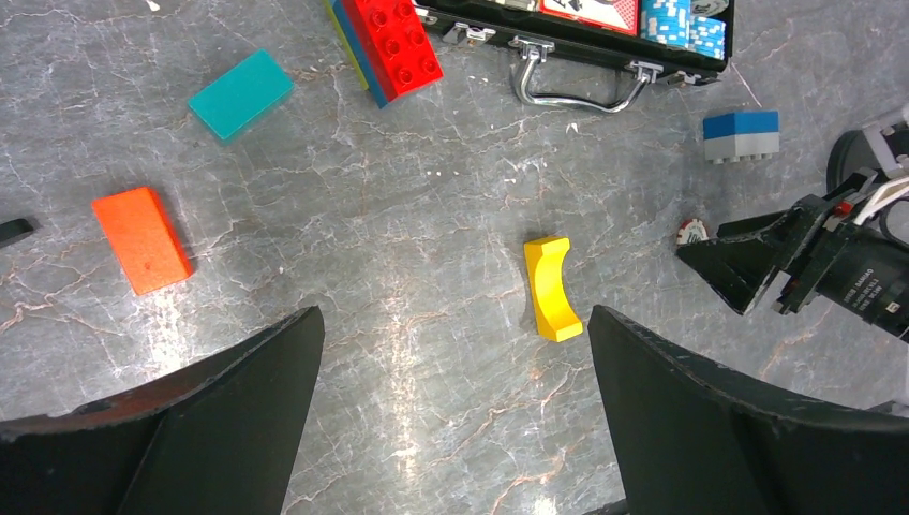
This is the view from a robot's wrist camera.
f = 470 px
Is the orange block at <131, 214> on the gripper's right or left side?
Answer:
left
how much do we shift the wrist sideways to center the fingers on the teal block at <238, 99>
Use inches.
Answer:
left: 4.6 in
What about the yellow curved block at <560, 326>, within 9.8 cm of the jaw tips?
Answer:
no
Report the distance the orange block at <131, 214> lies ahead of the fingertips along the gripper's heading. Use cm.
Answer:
~8.3 cm
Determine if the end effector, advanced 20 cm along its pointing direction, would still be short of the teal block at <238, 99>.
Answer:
no
